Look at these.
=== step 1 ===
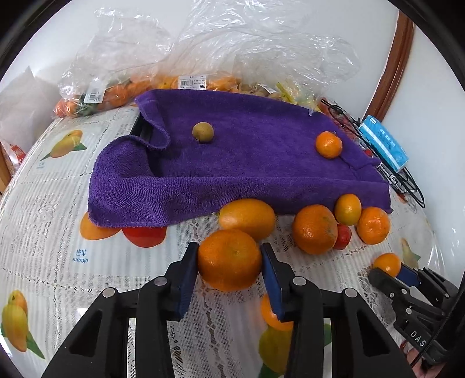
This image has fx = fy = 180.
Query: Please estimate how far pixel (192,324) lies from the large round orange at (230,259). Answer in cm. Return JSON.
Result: {"value_cm": 5.2}
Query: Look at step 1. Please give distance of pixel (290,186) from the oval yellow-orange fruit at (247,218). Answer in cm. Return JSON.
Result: {"value_cm": 4.7}
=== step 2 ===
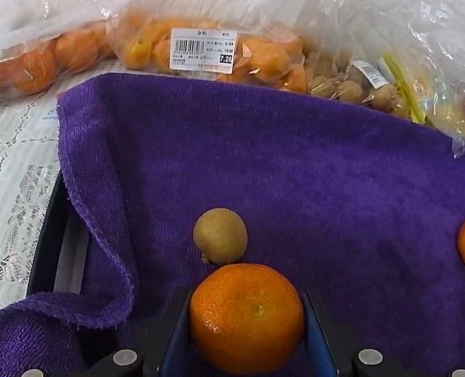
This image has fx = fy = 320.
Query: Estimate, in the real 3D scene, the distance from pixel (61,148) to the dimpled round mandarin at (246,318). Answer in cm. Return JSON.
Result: {"value_cm": 11.4}
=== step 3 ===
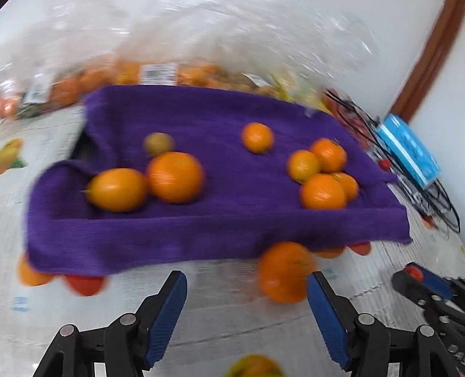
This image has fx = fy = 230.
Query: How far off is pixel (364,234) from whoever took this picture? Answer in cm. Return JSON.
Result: {"value_cm": 19.0}
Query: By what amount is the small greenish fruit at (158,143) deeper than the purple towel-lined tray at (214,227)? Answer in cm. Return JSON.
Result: {"value_cm": 6.1}
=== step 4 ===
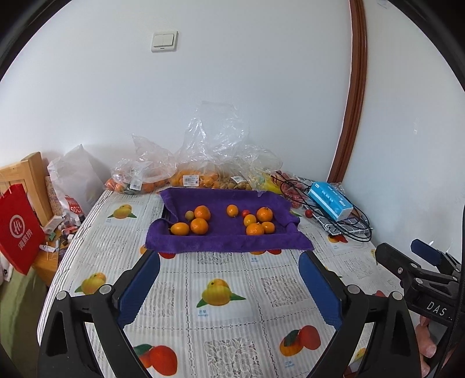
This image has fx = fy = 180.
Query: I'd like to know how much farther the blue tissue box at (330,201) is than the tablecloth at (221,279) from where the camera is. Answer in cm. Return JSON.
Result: {"value_cm": 20.1}
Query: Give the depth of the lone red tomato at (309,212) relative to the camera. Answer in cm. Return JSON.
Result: {"value_cm": 53.3}
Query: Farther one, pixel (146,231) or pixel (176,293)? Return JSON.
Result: {"value": "pixel (146,231)"}
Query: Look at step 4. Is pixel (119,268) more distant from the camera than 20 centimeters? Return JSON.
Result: {"value": true}
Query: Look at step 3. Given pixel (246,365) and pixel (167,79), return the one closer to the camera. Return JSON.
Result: {"value": "pixel (246,365)"}
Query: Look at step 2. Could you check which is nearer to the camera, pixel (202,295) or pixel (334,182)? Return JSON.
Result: {"value": "pixel (202,295)"}
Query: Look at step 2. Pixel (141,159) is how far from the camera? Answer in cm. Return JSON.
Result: {"value_cm": 18.2}
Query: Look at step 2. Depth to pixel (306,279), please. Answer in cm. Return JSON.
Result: {"value_cm": 15.5}
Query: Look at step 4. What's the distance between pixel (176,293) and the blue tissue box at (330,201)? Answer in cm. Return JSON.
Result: {"value_cm": 51.9}
